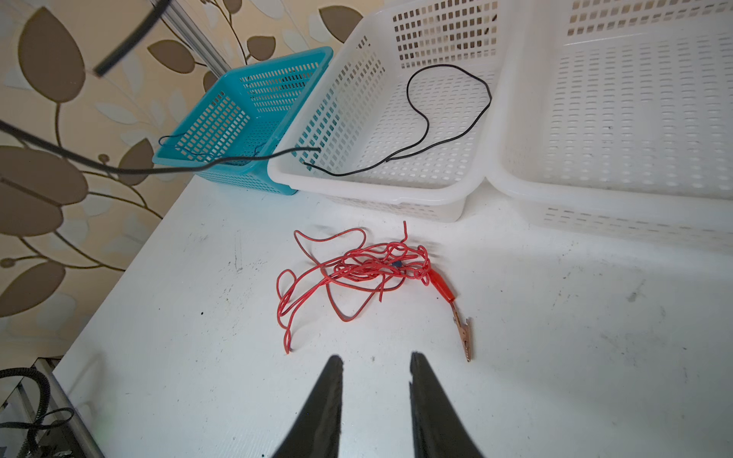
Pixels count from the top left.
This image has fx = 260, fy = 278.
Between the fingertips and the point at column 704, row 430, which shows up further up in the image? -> The fingertips
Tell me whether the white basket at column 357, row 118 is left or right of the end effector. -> Left
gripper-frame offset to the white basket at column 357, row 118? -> Left by 2.5 centimeters, up by 4.0 centimeters, forward by 39.5 centimeters
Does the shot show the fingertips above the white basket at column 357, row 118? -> No
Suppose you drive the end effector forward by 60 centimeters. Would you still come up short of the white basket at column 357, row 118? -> No
